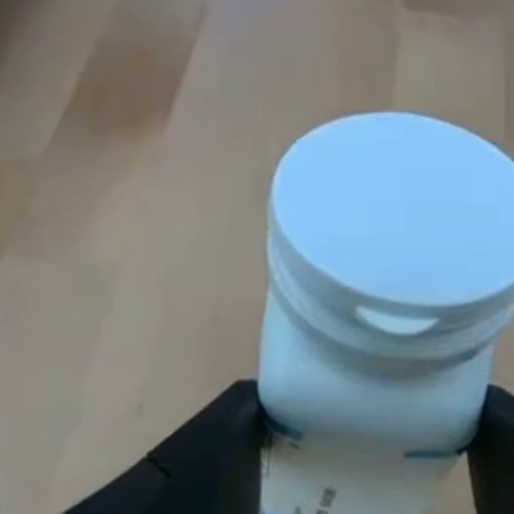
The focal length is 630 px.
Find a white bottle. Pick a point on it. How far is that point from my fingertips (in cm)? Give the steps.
Where the fingertips would meet: at (376, 418), depth ≈ 11.0 cm
White bottle: at (404, 206), depth ≈ 8.7 cm
Forward = object depth - fingertip depth = 8.7 - 11.0 = -2.3 cm
Right of the fingertips ≈ 0.2 cm
Down from the fingertips ≈ -3.3 cm
Distance = √(forward² + right² + down²) = √((-2.3)² + 0.2² + (-3.3)²) = 4.0 cm
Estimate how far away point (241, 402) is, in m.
0.10
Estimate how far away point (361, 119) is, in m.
0.10
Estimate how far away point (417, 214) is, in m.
0.09
